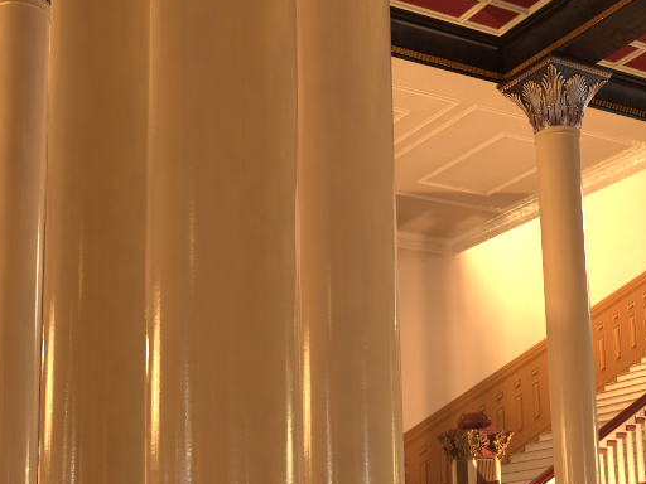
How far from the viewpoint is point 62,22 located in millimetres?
3374

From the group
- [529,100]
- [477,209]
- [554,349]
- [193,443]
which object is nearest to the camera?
[193,443]

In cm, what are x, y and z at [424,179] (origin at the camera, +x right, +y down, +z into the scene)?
(114, -68, 1238)

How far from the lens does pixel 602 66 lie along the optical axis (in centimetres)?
894

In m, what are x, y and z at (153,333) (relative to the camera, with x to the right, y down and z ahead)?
(-0.36, 0.20, 2.39)

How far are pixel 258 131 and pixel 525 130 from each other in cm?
905

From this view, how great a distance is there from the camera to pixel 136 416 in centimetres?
302

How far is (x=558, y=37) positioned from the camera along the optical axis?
8662 millimetres

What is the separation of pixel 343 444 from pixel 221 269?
3.90 feet

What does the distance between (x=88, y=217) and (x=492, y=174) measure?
377 inches

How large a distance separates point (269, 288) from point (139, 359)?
0.83 m

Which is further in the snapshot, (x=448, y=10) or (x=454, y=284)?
(x=454, y=284)

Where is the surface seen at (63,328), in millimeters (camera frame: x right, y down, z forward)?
(-715, 243, 3071)

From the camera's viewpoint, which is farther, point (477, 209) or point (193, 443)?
point (477, 209)

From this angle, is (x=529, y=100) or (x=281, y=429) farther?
(x=529, y=100)

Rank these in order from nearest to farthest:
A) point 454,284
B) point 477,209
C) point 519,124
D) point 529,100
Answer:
point 529,100 < point 519,124 < point 477,209 < point 454,284

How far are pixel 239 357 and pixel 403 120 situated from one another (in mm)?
8771

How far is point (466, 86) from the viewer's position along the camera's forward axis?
10221 millimetres

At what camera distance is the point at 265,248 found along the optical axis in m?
2.40

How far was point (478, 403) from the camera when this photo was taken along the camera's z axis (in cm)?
1411

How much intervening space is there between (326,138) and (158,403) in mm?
1554

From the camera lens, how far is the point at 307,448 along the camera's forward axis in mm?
3418

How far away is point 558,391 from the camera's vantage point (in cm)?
822
